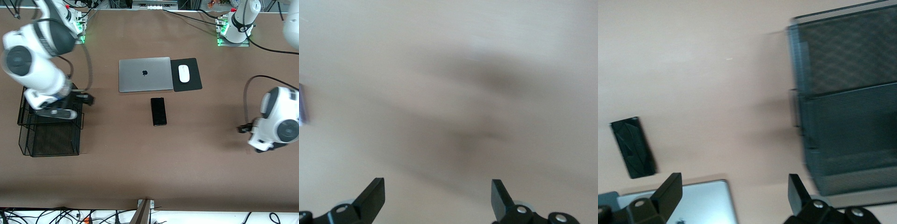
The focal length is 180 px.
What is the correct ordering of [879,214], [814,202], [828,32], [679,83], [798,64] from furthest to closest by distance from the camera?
[879,214], [679,83], [828,32], [798,64], [814,202]

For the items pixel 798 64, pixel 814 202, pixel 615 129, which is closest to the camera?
pixel 814 202

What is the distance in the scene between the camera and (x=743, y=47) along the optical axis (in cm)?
40.1

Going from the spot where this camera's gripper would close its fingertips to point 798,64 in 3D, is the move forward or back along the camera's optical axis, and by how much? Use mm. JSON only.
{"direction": "forward", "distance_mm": 149}

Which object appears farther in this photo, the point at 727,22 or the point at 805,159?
the point at 805,159

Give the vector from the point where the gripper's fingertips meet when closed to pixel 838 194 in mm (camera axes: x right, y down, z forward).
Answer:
(175, 90, 163)

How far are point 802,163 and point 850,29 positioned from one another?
32.6cm

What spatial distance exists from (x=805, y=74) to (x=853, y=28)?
196mm

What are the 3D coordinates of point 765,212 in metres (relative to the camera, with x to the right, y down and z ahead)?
(0.044, 0.271, 0.489)

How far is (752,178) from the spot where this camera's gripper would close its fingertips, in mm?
325

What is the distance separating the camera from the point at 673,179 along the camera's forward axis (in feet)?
0.444

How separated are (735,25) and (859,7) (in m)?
0.264

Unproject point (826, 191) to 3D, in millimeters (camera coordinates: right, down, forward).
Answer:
(146, 148, 339)

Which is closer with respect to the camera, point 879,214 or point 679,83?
point 679,83

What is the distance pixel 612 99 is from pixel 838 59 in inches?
21.36

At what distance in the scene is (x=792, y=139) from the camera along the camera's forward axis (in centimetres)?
44.2

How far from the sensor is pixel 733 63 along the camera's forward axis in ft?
1.344

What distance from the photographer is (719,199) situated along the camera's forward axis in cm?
47.7

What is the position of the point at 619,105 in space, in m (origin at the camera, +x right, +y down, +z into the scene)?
(-0.320, -0.017, 0.442)

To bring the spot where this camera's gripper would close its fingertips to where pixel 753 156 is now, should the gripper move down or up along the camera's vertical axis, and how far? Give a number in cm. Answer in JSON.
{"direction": "down", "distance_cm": 5.1}

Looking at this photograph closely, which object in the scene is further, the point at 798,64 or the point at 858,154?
the point at 858,154

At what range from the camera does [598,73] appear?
428 millimetres

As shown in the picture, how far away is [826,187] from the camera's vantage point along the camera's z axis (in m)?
0.349

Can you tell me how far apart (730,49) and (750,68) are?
0.199 feet

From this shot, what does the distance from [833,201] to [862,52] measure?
0.316 m

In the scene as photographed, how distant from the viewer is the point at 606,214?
9.8 cm

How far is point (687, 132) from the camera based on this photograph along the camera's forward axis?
45.0cm
